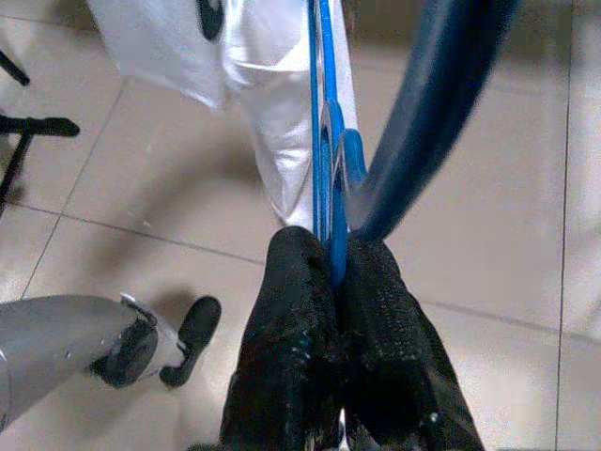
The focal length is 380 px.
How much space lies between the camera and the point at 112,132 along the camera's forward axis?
990 millimetres

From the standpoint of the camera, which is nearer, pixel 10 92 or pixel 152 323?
pixel 152 323

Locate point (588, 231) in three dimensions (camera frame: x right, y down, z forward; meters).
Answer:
(0.600, 0.026, 0.771)

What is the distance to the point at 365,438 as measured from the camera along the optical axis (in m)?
0.06

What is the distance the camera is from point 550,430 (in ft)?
2.19

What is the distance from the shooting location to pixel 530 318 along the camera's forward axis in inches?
28.63

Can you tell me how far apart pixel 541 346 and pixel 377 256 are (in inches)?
31.97

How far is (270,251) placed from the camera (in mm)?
81

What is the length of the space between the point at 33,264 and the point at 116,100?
47.4cm

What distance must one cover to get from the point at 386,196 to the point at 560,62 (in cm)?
111.8

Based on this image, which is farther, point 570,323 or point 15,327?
point 570,323

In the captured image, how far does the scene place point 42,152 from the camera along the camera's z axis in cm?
99.8

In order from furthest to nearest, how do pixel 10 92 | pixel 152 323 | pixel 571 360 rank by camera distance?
pixel 10 92 > pixel 571 360 > pixel 152 323

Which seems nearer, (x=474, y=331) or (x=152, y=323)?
(x=152, y=323)

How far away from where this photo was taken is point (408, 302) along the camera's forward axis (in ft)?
0.22

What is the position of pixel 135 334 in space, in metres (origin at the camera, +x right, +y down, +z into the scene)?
(-0.198, 0.139, 0.451)

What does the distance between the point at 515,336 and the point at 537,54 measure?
690 mm

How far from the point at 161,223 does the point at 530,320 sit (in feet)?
2.67

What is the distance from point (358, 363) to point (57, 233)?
3.447 ft

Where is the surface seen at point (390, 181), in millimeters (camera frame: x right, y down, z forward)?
(15, -6, 62)

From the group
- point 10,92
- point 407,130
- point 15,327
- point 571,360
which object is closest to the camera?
point 407,130

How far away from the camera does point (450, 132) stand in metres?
0.06

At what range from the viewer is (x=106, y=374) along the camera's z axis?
0.43m
